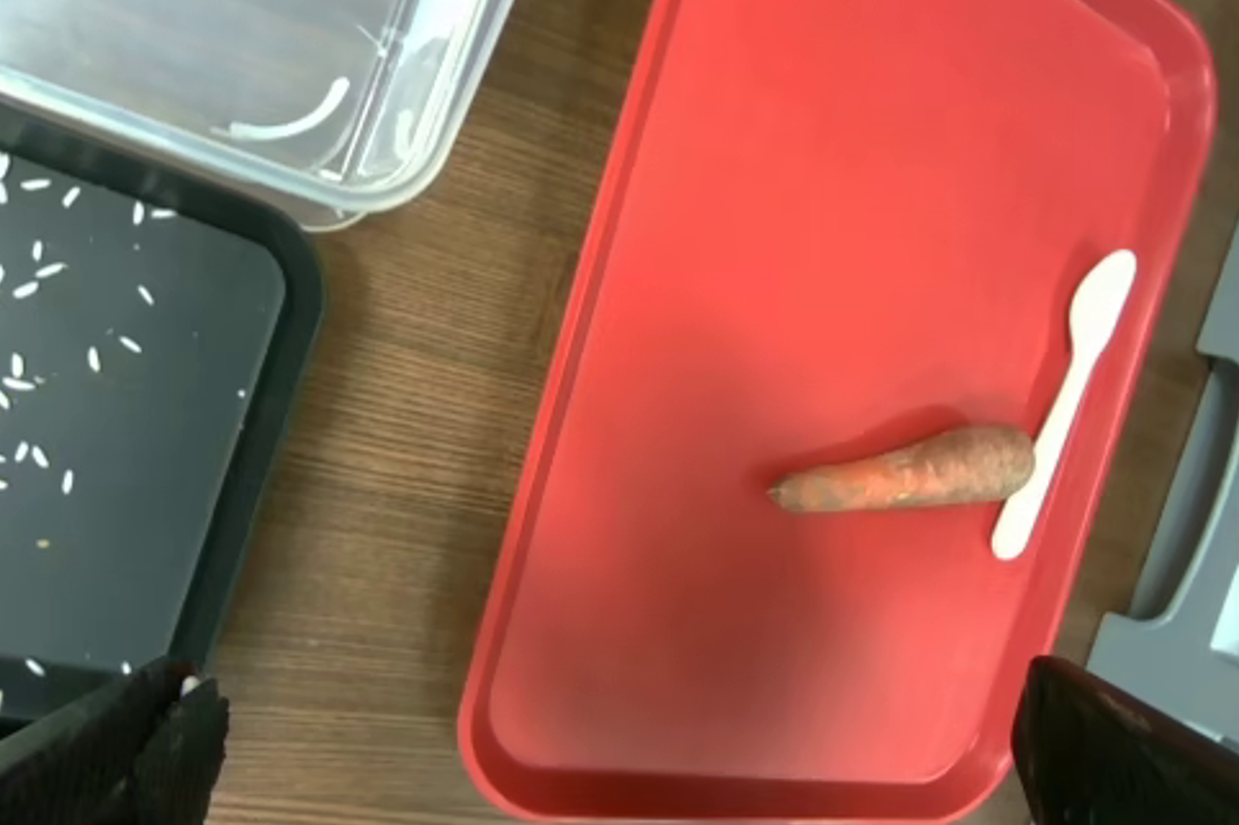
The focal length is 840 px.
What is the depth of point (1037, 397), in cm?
40.4
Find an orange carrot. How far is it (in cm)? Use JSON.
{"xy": [967, 466], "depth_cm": 35.5}
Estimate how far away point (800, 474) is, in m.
0.347
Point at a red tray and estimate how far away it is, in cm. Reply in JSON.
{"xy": [916, 129], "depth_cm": 35.0}
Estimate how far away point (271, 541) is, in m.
0.279
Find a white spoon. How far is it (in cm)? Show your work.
Location: (1106, 289)
Opposite edges: (997, 554), (1119, 249)
Apparent size = √((1119 - 997)² + (554 - 249)²) = 328 px
Actual size ≈ 15.7 cm
Distance = focal length · actual size / apparent size = 840 · 15.7 / 328 = 40.2 cm
